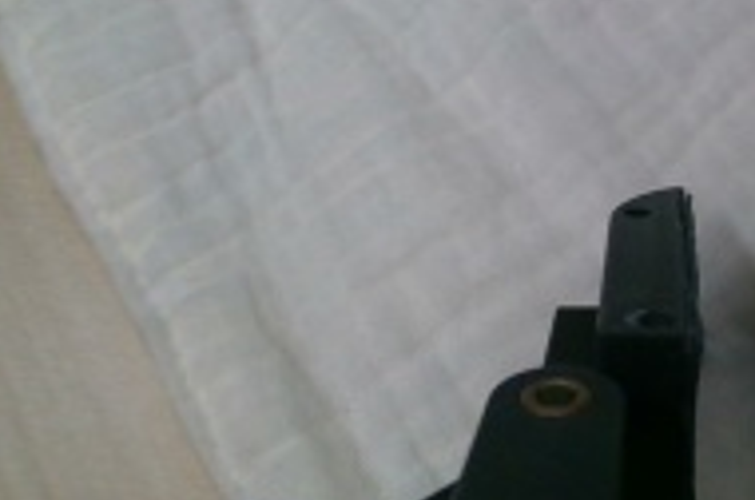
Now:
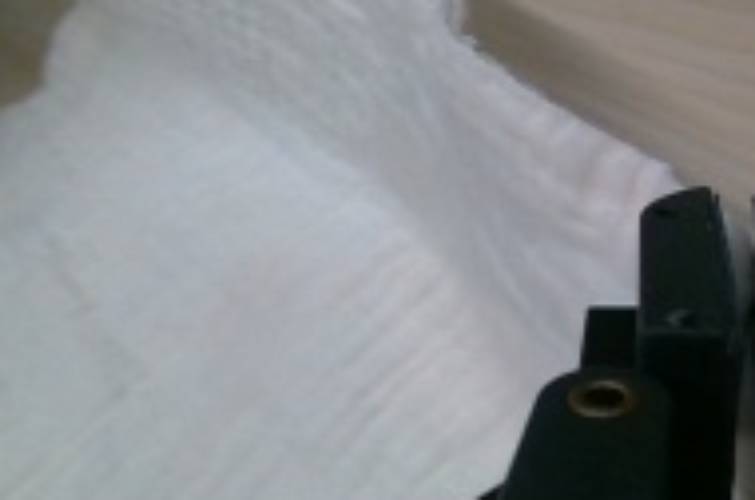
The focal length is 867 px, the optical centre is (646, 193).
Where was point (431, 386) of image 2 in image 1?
out of view
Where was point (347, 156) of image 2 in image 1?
out of view
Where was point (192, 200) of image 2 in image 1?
out of view
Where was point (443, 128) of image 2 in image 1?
out of view
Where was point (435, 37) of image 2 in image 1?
out of view
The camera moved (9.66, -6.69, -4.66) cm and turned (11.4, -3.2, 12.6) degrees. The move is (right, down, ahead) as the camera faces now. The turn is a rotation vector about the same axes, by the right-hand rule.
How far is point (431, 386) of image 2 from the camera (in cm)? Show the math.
Same point in image 1: out of view, so can't triangulate
Estimated depth ≈ 18.8 cm
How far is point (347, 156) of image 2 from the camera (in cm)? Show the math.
Same point in image 1: out of view, so can't triangulate
Estimated depth ≈ 22.9 cm
